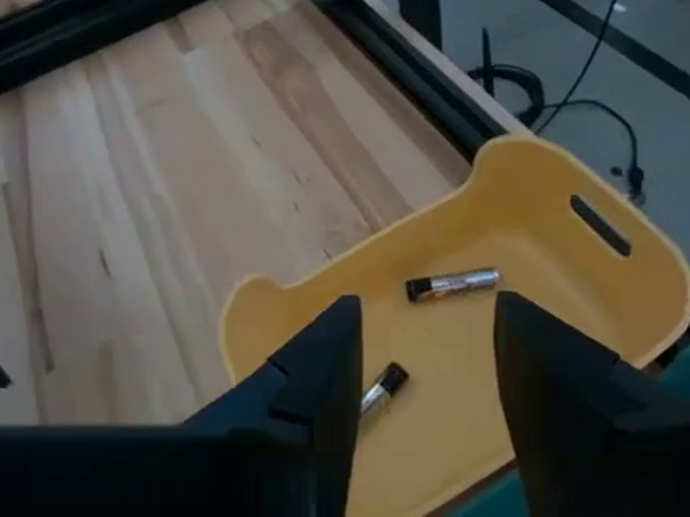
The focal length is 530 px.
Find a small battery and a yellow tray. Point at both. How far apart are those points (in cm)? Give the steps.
Small battery: at (426, 289), depth ≈ 24.0 cm
Yellow tray: at (505, 224), depth ≈ 24.8 cm
Offset across the image ≈ 4.8 cm
Depth offset = 24.8 - 24.0 = 0.8 cm
Straight-line distance = √(offset across the image² + depth offset²) = √(4.8² + 0.8²) = 4.9 cm
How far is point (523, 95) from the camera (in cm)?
150.4
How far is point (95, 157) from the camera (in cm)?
34.1
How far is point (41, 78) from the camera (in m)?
0.402
